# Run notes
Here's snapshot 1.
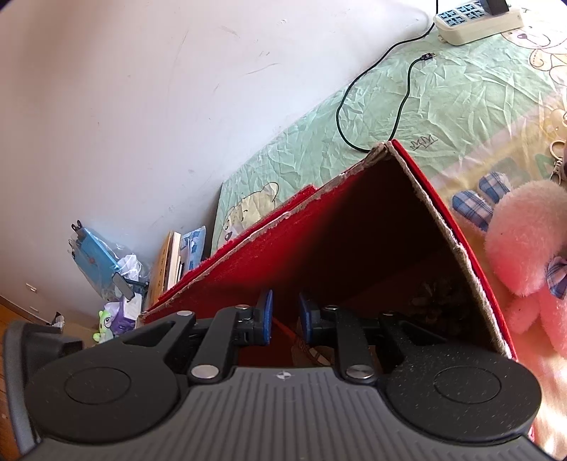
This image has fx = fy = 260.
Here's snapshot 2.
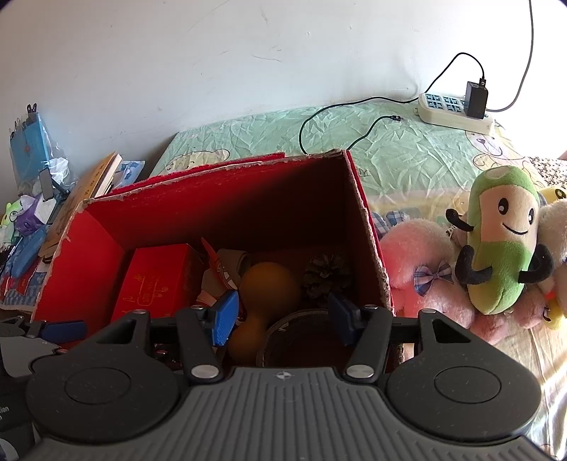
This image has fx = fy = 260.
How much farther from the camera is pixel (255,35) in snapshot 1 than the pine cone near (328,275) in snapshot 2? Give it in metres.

0.128 m

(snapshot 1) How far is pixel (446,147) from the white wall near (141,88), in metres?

0.532 m

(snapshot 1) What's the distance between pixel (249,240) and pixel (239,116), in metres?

0.407 m

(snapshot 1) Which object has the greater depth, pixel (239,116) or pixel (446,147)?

pixel (239,116)

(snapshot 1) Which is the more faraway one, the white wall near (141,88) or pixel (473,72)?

the white wall near (141,88)

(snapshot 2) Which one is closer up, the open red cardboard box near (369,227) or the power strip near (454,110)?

the open red cardboard box

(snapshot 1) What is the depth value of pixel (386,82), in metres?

0.365 m

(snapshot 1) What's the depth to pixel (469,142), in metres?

0.222 m

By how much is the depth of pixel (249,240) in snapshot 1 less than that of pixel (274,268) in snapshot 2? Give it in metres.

0.068 m

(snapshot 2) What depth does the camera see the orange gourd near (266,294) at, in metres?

0.229 m

